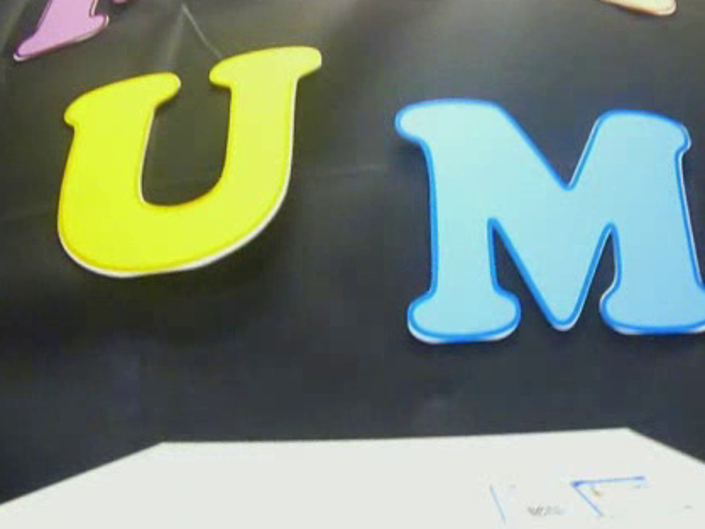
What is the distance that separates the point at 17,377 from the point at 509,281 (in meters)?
0.578

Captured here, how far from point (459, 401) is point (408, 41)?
503 millimetres

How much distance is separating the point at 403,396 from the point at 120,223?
384mm

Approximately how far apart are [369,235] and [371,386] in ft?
0.577

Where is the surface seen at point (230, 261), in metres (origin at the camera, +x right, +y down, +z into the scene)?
(-0.128, -0.008, 0.568)

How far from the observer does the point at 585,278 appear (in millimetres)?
534

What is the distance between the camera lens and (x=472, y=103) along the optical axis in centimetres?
60.7

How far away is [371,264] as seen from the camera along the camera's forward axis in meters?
0.555

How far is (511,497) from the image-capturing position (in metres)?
0.236

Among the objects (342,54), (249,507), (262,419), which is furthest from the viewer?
(342,54)

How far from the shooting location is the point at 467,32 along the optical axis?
0.644 meters

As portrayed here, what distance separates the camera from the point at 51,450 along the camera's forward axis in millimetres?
528

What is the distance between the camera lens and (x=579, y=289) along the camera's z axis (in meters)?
0.531

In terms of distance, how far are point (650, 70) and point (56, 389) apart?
0.870m

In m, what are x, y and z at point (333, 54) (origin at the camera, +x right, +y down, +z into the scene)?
(-0.027, -0.306, 0.643)

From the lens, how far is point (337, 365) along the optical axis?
0.526 m

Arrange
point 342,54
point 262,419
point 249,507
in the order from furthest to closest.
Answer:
point 342,54
point 262,419
point 249,507

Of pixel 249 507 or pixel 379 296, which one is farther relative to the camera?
pixel 379 296

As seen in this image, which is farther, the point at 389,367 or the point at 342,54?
the point at 342,54

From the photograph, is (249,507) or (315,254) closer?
(249,507)

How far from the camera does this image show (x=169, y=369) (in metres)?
0.539

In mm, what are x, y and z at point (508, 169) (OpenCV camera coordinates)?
(166, -125, 577)

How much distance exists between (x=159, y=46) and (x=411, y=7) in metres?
0.338
